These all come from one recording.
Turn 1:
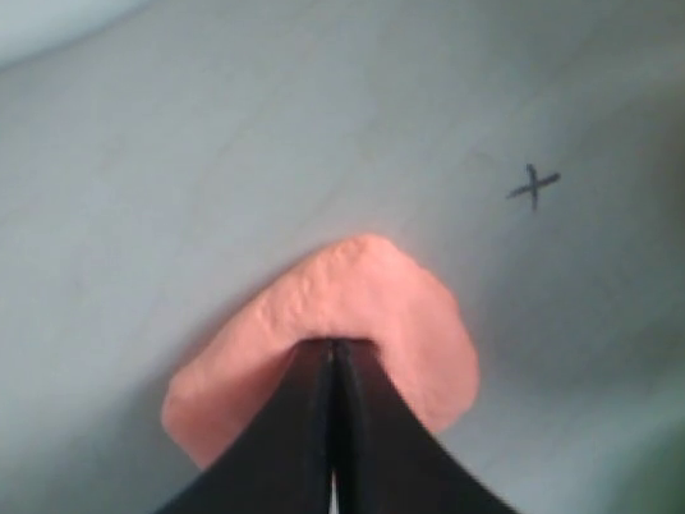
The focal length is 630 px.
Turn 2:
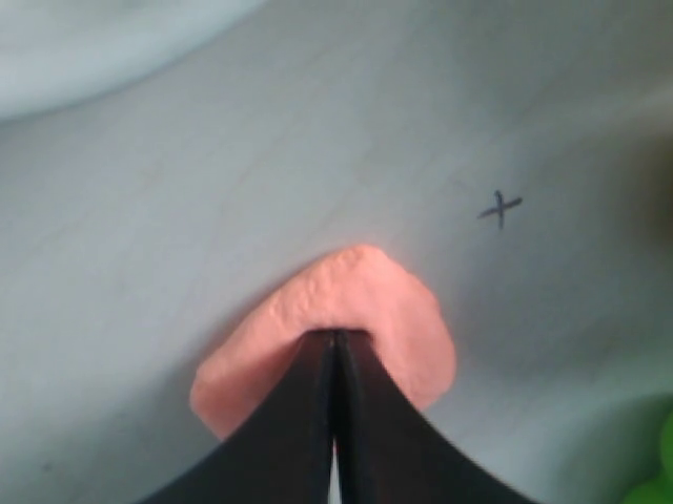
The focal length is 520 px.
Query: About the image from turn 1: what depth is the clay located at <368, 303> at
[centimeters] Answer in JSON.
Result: {"value_cm": 10.4}
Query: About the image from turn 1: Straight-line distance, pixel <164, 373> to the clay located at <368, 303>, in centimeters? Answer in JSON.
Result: {"value_cm": 3.7}
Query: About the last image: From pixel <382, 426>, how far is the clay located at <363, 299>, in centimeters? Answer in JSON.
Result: {"value_cm": 3.0}
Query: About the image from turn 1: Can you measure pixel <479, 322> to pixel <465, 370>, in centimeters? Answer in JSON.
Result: {"value_cm": 0.9}
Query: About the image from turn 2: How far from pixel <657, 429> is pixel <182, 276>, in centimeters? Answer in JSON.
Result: {"value_cm": 11.4}
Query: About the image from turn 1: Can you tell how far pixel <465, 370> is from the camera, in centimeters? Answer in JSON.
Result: {"value_cm": 11.1}
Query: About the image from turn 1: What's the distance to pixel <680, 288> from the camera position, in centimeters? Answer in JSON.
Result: {"value_cm": 10.9}
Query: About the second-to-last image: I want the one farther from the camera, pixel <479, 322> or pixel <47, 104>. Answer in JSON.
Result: {"value": "pixel <479, 322>"}
